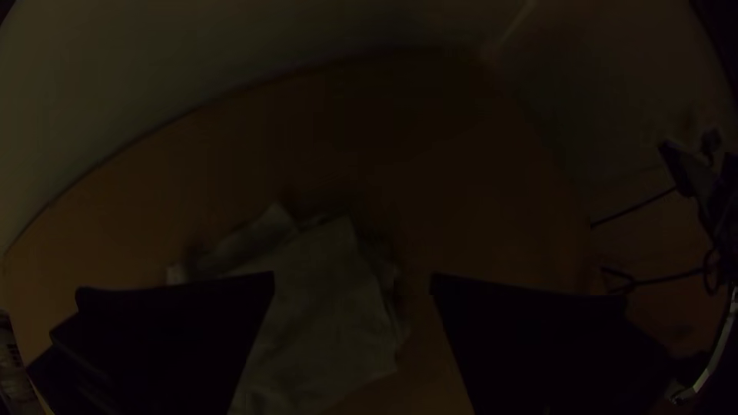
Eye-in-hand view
> What's the depth to the surface at (276, 308), in cm? Digits only.
26.2
> Which would the camera see as farther away: the cloth near (318, 307) or the surface at (383, 25)?
surface at (383, 25)
> How long would a straight line from the cloth near (318, 307) to the surface at (408, 260) be, in cm? Digits only.
12.9
> How long would a straight line from the surface at (469, 49) to the surface at (276, 308) be, in cm? Digits only.
82.1
> Straight-line distance, the surface at (319, 349) to the surface at (383, 25), in cm? Digits only.
52.7
